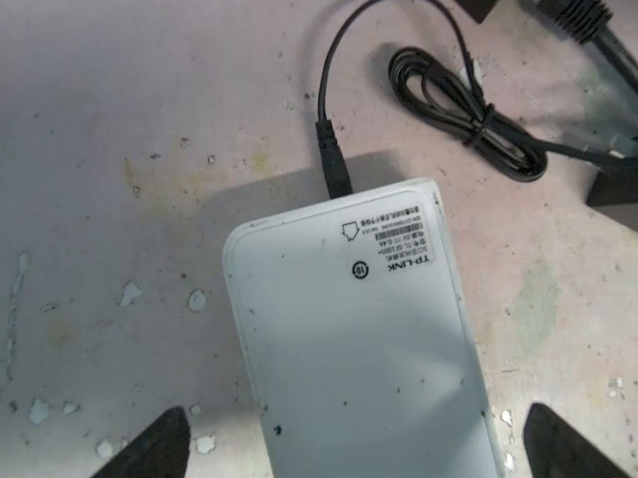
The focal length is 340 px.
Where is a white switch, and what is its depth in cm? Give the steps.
Position in the image: (370, 354)
Edges: (251, 387), (470, 336)
Span in the image = √((470 - 251)² + (387 - 336)²) = 225 px
Real span ≈ 6.9 cm
Distance = focal length × real span / span in the image = 340 × 6.9 / 225 = 10.4 cm
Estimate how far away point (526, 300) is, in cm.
13.2
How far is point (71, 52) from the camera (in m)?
0.12
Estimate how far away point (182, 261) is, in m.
0.12
